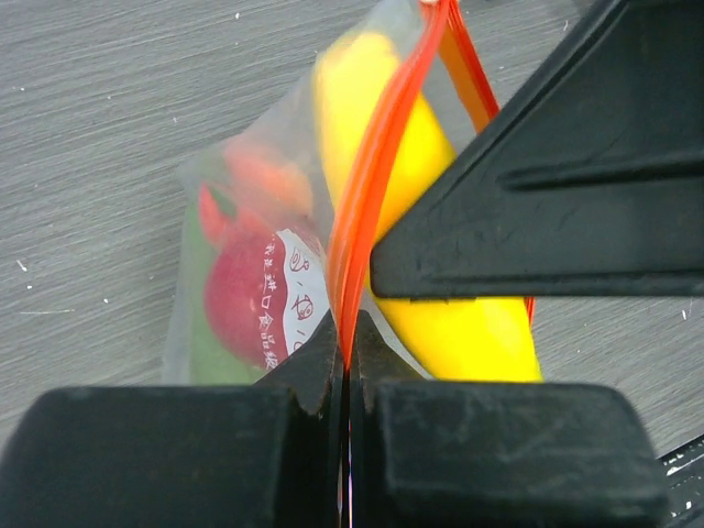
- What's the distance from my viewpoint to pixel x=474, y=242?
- 3.7 in
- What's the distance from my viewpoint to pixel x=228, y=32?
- 14.7 in
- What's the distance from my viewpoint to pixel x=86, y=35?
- 14.0 in
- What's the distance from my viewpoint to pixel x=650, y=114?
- 3.1 in
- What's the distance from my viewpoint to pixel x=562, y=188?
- 3.4 in
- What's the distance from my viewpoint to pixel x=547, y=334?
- 14.3 in
